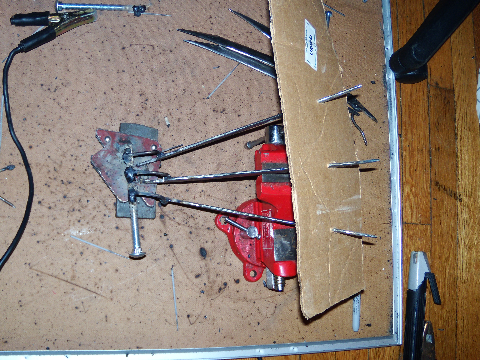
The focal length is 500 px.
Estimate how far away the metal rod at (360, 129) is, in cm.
74.2
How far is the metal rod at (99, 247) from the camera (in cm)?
61.9
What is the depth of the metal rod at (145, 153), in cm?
60.0
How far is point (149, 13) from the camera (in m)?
0.669
